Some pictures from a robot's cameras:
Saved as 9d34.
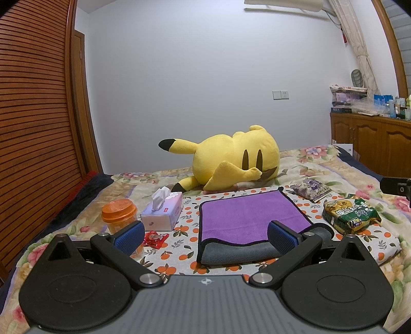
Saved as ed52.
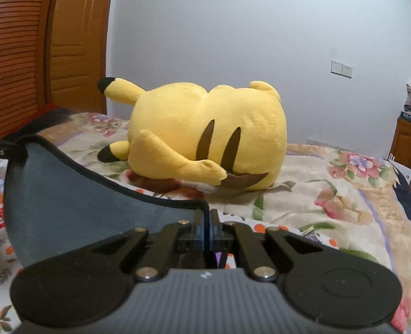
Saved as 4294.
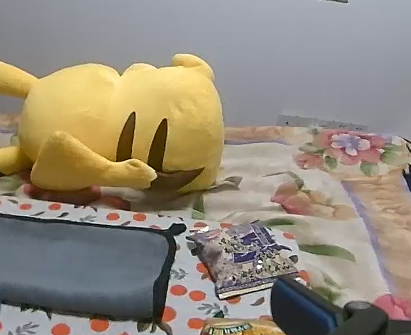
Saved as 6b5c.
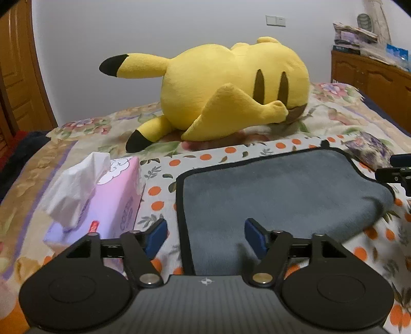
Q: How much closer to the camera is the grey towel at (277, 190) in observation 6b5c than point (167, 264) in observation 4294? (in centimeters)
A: 26.5 cm
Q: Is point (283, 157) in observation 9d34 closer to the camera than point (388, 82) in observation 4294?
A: Yes
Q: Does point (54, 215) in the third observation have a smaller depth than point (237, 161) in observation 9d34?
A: Yes
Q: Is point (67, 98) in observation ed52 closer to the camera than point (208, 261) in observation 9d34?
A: No
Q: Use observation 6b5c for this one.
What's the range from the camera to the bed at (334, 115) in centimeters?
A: ~49.8 cm
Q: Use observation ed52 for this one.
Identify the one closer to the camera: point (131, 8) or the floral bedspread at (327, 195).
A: The floral bedspread at (327, 195)
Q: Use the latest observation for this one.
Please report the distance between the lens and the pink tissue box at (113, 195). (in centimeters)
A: ~19.7 cm
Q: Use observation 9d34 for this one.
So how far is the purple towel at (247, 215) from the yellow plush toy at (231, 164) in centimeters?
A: ~22.9 cm
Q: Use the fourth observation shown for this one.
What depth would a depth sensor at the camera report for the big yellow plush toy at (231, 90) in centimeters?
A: ~30.0 cm
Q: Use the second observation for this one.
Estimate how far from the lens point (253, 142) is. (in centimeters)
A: ~36.5 cm
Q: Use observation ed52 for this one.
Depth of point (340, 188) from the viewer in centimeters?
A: ~45.9 cm
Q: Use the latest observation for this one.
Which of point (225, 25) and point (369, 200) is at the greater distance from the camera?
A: Point (225, 25)
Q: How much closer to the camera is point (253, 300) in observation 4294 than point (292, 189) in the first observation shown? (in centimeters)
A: 17.8 cm
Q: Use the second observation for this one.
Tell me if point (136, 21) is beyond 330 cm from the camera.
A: No
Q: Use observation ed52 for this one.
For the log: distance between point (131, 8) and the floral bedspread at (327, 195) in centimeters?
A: ~196.5 cm
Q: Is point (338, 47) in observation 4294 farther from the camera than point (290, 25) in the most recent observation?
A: Yes
